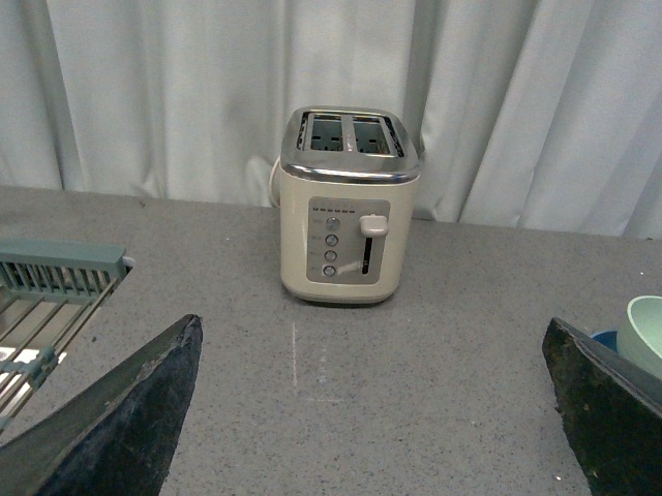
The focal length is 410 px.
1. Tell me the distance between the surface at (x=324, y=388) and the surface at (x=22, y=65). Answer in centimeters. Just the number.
66.4
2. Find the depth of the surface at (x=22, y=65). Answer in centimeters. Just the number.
62.6
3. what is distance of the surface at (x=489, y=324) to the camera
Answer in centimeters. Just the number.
50.7
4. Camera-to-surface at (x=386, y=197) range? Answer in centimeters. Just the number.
42.0
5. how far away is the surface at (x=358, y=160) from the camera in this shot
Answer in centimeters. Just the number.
42.9
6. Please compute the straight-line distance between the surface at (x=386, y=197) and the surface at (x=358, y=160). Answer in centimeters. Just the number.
4.9
